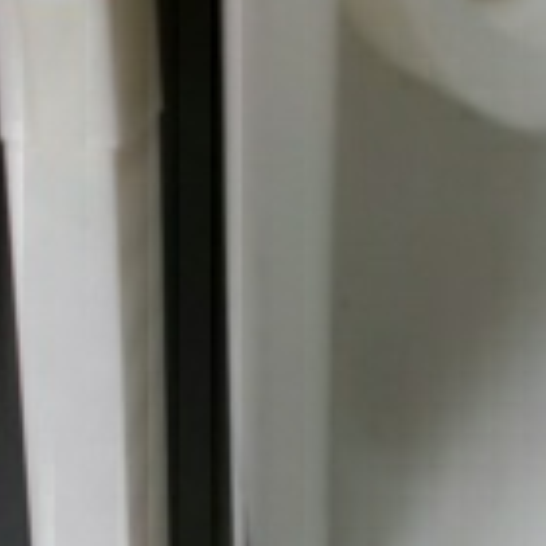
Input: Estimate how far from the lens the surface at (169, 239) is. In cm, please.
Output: 13.6
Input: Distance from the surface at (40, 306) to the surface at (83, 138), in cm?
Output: 2.0
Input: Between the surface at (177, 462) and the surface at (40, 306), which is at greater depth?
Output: surface at (177, 462)
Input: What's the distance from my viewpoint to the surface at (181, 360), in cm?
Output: 13.8
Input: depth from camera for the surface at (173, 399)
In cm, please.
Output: 14.2
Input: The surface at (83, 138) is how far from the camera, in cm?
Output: 10.9
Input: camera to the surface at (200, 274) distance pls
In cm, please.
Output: 12.5
